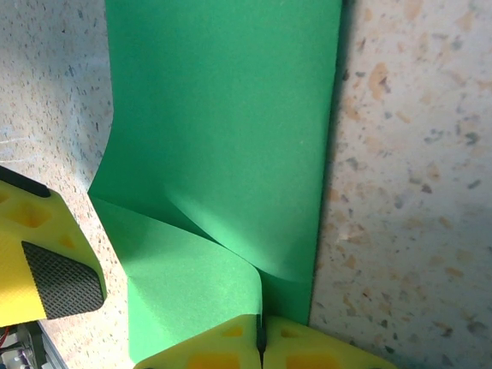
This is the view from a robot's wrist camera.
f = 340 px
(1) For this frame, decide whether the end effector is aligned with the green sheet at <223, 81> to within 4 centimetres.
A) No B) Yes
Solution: A)
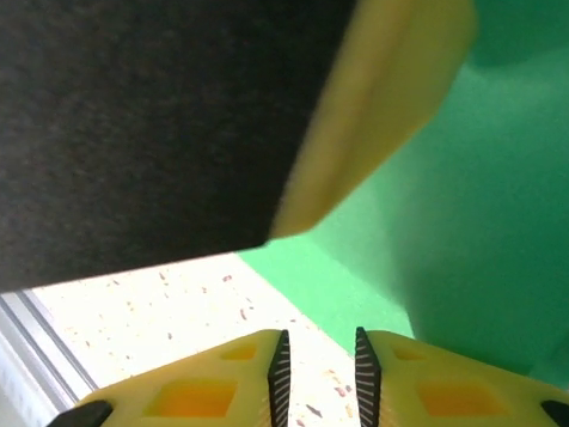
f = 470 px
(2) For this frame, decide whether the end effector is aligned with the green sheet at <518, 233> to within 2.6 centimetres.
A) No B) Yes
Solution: A)
